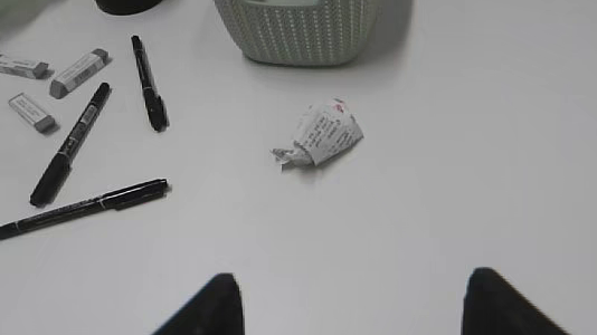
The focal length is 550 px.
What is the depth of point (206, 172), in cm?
44.1
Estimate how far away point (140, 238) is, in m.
0.405
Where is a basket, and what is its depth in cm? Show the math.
Pixel: (294, 8)
Opposite edges: (217, 8), (377, 8)
Apparent size = 377 - 217 = 160 px
Real size ≈ 13.8 cm
Depth = focal length · real size / apparent size = 550 · 13.8 / 160 = 47.4 cm
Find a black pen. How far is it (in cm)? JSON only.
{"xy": [154, 105], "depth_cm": 48.2}
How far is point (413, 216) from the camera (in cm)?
40.3
